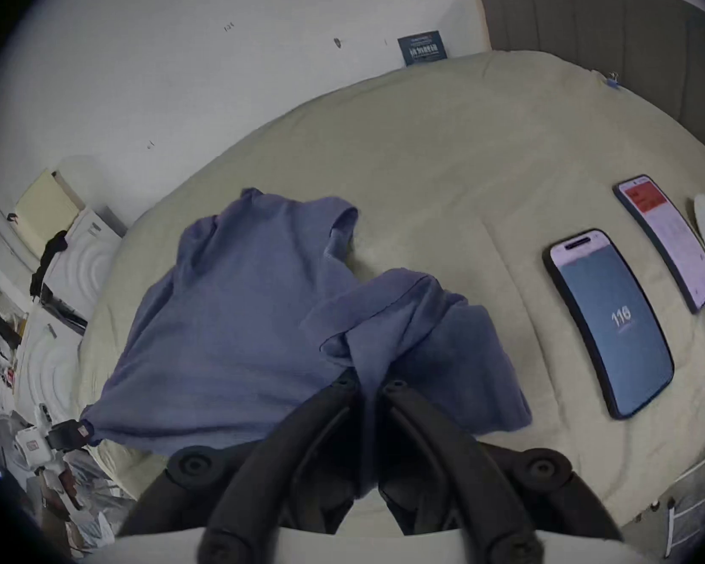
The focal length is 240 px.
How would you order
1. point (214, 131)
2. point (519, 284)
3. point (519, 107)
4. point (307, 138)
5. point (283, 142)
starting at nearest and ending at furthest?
point (519, 284) → point (519, 107) → point (307, 138) → point (283, 142) → point (214, 131)

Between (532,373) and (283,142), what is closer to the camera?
(532,373)

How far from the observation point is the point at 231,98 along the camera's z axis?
2.354ft

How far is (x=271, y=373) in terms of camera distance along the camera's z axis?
18.5cm

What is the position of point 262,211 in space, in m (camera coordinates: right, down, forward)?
(-0.113, -0.086, 0.279)

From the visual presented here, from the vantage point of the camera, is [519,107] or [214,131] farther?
[214,131]

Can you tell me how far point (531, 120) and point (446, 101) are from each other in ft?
0.554

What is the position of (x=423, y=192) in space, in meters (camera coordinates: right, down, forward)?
(0.073, -0.092, 0.232)

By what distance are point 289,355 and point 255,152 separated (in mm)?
590

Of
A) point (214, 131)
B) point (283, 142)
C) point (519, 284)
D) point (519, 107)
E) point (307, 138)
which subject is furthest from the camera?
point (214, 131)

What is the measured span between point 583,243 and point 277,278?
0.280 metres

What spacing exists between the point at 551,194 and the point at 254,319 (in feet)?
1.035

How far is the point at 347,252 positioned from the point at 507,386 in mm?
172

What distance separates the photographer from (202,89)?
0.656 meters

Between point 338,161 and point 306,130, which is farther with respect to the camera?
point 306,130

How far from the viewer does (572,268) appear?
133 mm

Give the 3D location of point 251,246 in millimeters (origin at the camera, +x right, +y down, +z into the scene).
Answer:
(-120, -40, 269)

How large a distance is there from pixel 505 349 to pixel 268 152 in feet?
1.948

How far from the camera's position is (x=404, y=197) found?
0.782ft

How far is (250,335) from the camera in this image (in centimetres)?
21.3

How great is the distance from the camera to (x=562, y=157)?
17.9cm

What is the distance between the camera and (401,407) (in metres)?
0.077

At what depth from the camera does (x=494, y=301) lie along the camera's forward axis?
0.155 m
